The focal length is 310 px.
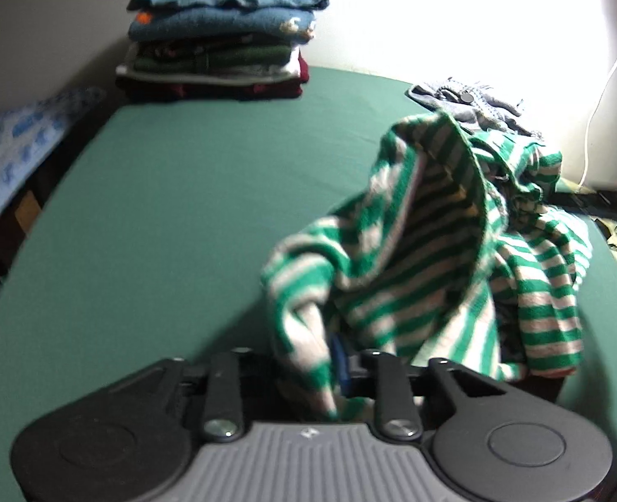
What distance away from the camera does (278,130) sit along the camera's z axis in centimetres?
34.2

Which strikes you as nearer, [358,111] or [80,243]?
[80,243]

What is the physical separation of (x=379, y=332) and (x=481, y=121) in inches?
20.99

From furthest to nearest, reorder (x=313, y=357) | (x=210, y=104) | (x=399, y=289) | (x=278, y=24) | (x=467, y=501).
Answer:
(x=210, y=104) > (x=278, y=24) > (x=399, y=289) > (x=313, y=357) > (x=467, y=501)

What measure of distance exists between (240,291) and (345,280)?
0.096 metres

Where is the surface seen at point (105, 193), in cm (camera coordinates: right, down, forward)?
(-19.0, -5.6, 23.9)

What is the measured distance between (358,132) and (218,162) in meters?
0.185

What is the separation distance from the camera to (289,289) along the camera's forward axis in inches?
4.67

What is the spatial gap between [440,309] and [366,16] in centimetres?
60.7

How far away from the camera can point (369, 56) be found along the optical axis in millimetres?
547

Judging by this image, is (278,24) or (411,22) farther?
(411,22)

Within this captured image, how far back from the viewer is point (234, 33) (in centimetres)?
30.9

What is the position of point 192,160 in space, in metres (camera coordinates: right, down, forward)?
(-0.117, -0.092, 0.285)

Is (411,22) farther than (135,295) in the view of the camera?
Yes

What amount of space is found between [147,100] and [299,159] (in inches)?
10.23

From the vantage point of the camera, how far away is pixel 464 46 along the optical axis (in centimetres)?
51.7

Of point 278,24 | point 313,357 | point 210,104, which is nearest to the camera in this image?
point 313,357

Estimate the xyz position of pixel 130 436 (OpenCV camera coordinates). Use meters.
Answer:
(-0.039, 0.039, 0.049)

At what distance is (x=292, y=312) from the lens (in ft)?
0.381

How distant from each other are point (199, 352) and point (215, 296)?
4.0 centimetres

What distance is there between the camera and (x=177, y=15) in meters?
0.270

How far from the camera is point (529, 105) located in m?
0.632

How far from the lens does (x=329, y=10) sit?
0.459 meters
